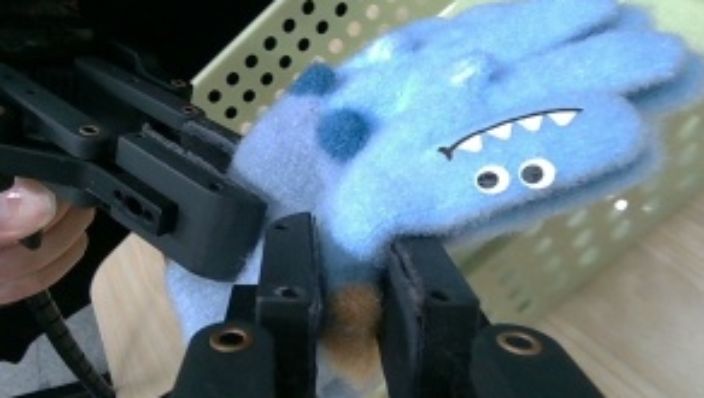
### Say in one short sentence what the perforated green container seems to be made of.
It seems to be made of plastic.

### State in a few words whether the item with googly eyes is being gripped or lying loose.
Gripped by black jaws

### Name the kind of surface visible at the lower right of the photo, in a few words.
A light wood-look surface

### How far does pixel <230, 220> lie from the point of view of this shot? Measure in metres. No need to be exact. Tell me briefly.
The depth is 0.12 metres.

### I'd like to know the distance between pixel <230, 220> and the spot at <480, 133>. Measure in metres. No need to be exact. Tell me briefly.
Somewhere around 0.06 metres.

